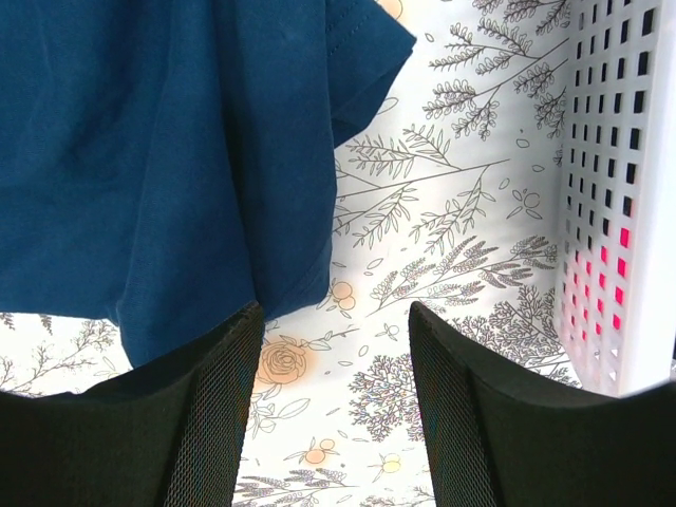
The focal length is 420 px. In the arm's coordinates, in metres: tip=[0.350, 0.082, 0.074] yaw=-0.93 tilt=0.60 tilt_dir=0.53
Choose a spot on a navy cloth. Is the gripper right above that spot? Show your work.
Navy cloth: at (172, 129)
Going straight down, the gripper lands at: (328, 272)
Error right in the image ~ -0.054 m
Error up in the image ~ 0.063 m
Image right, in the arm's axes = (cos(yaw), sin(yaw)) = (cos(-0.93), sin(-0.93)) = (0.598, -0.802)
Image up, in the arm's axes = (-sin(yaw), cos(yaw)) = (0.802, 0.598)
Move = error right * image right + error up * image up = -0.054 * (0.598, -0.802) + 0.063 * (0.802, 0.598) = (0.018, 0.081) m
Target = tip + move = (0.350, 0.082) + (0.018, 0.081) = (0.368, 0.163) m
Distance to move = sqrt(0.018**2 + 0.081**2) = 0.083 m
Lined up (within 0.02 m)? 0.083 >= 0.02, so no
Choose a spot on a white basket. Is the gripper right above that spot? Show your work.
White basket: at (616, 287)
Going straight down, the gripper lands at: (328, 272)
Error right in the image ~ 0.096 m
Error up in the image ~ 0.011 m (measured parallel to the ground, though from here the point appears below the landing spot)
Image right, in the arm's axes = (cos(yaw), sin(yaw)) = (cos(-0.93), sin(-0.93)) = (0.598, -0.802)
Image up, in the arm's axes = (-sin(yaw), cos(yaw)) = (0.802, 0.598)
Move = error right * image right + error up * image up = 0.096 * (0.598, -0.802) + 0.011 * (0.802, 0.598) = (0.066, -0.070) m
Target = tip + move = (0.350, 0.082) + (0.066, -0.070) = (0.416, 0.012) m
Distance to move = sqrt(0.066**2 + (-0.070)**2) = 0.096 m
Lined up (within 0.02 m)? 0.096 >= 0.02, so no
